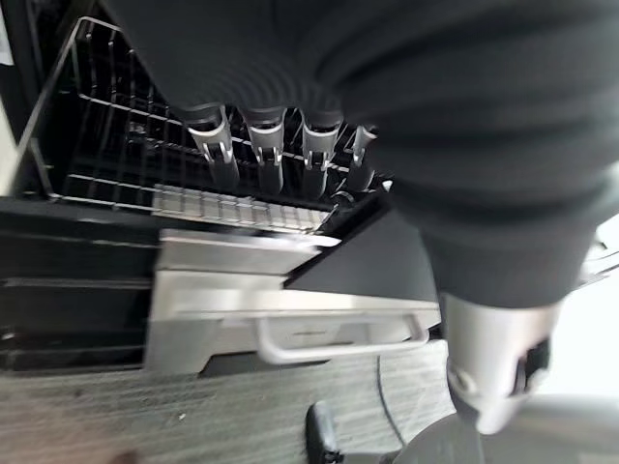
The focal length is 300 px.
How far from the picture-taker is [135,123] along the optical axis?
0.361 metres

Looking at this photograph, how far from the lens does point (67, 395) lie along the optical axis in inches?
21.38

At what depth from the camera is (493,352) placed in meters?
0.082

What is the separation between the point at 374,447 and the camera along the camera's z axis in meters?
0.755

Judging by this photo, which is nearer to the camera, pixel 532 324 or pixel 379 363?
pixel 532 324

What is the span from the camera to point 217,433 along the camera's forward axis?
2.036ft

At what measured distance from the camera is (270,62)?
64 millimetres

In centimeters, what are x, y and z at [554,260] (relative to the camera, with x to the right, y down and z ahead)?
(5.2, 0.2, 6.7)

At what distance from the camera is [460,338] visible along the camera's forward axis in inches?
3.44

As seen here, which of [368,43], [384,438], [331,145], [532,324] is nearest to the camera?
[368,43]

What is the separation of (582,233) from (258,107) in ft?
0.263

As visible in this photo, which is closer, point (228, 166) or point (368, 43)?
point (368, 43)

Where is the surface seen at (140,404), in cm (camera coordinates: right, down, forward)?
(-33.7, 30.0, 58.6)

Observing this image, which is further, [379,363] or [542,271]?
[379,363]

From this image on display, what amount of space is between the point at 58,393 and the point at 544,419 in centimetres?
71.3

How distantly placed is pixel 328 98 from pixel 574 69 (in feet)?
0.146

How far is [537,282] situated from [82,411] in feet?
2.374

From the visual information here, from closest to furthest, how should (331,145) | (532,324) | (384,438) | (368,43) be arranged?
(368,43) → (532,324) → (331,145) → (384,438)

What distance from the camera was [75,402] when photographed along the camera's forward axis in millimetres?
544

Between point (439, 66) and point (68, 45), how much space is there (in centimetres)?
37.4

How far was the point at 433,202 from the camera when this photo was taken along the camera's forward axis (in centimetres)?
6.8

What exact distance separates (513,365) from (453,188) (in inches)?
2.14

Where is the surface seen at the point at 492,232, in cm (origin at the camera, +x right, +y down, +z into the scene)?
(3.6, -0.3, 6.3)
